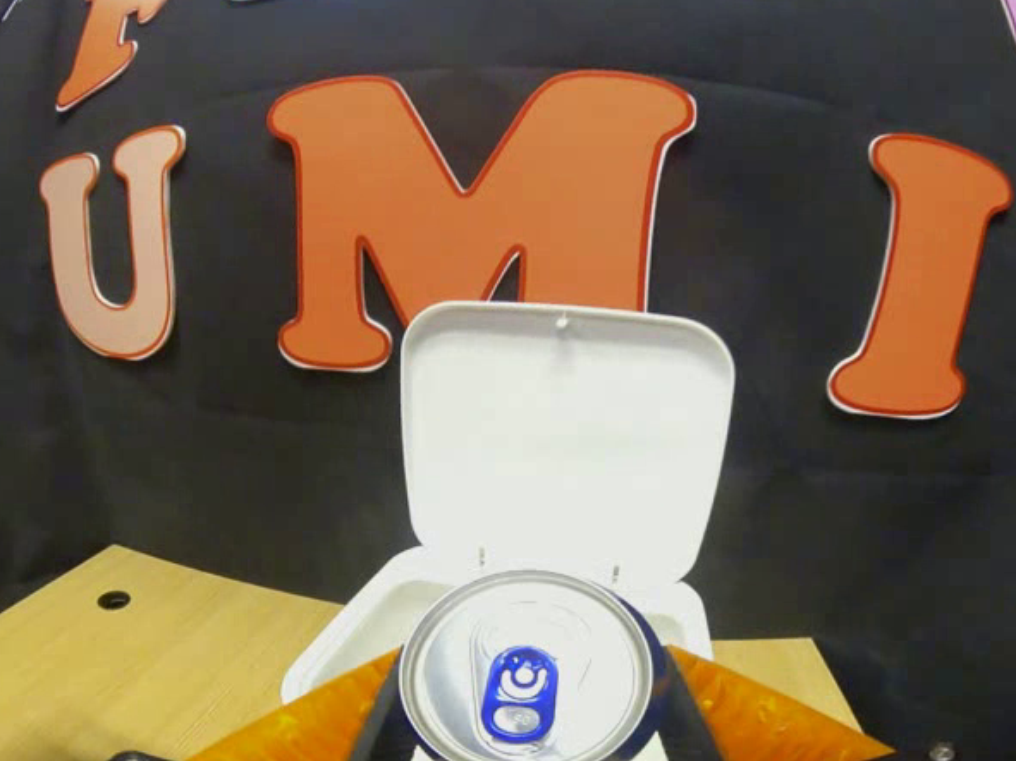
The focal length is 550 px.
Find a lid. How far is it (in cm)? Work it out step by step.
Position in the image: (564, 401)
Endpoints: (402, 421), (719, 460)
Apparent size = √((719 − 402)² + (460 − 421)²) = 319 px
Actual size ≈ 18.6 cm
Depth = focal length × actual size ÷ apparent size = 550 × 18.6 ÷ 319 = 32.1 cm
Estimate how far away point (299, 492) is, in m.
0.563
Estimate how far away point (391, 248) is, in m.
0.411
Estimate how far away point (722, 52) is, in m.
0.312
